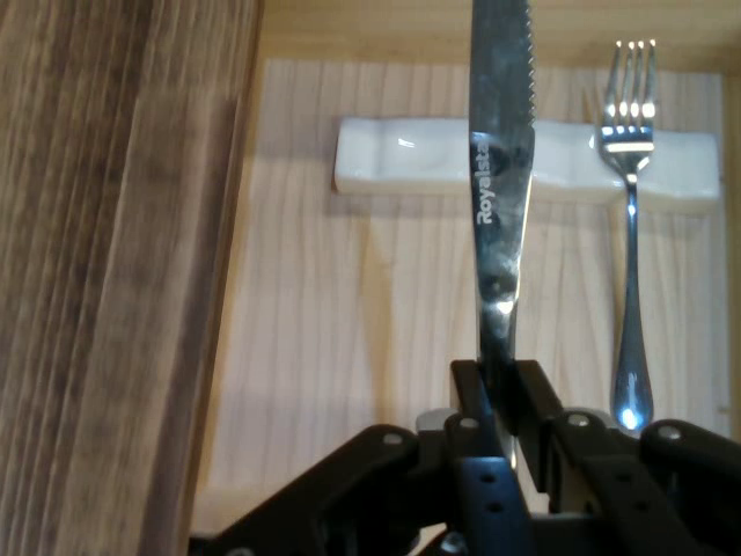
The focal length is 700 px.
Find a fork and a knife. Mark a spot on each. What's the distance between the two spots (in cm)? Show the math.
Fork: at (626, 132), depth ≈ 38.8 cm
Knife: at (500, 101), depth ≈ 16.9 cm
Difference across the image ≈ 11.5 cm
Depth difference = 38.8 - 16.9 = 21.9 cm
Straight-line distance = √(difference across the image² + depth difference²) = √(11.5² + 21.9²) = 24.7 cm
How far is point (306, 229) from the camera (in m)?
0.421
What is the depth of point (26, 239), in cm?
31.7
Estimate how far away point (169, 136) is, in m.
0.323
